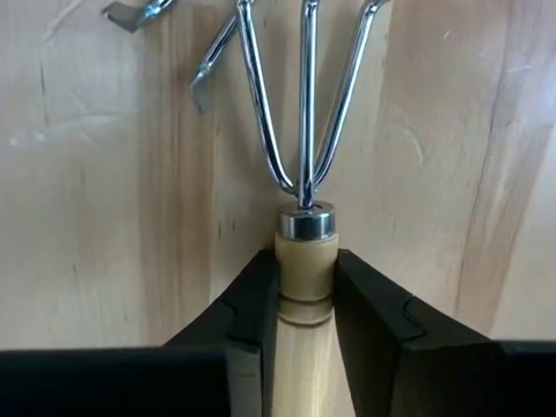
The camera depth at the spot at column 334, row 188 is 0.101 meters.
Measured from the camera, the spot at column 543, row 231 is 0.119 meters away.
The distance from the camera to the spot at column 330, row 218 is 0.090 meters.
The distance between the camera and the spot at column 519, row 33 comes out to 0.096 meters.
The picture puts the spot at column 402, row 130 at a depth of 0.099 meters.
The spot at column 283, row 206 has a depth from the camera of 0.095 meters.
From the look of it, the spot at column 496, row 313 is 0.127 meters from the camera.
